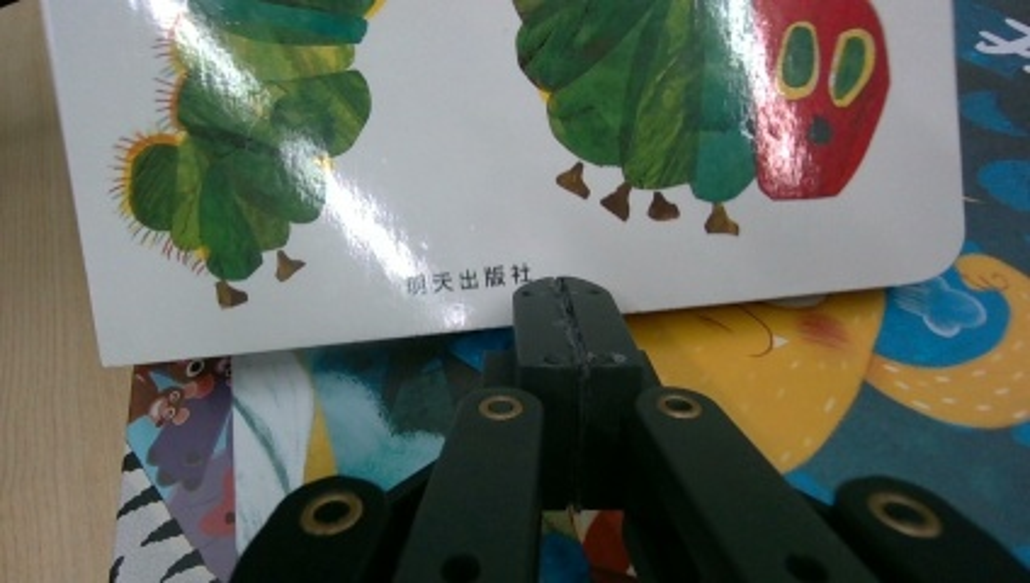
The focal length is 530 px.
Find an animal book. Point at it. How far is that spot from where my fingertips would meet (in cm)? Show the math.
Where the fingertips would meet: pixel (555, 322), depth ≈ 11.2 cm
Animal book: pixel (355, 161), depth ≈ 9.5 cm
Ahead = object depth - fingertip depth = 9.5 - 11.2 = -1.7 cm
Right of the fingertips ≈ -3.7 cm
Down from the fingertips ≈ -3.0 cm
Distance = sqrt(ahead^2 + right^2 + down^2) = sqrt((-1.7)^2 + (-3.7)^2 + (-3.0)^2) = 5.1 cm
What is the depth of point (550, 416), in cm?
7.2
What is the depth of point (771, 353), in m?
0.108
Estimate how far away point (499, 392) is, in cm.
7.0
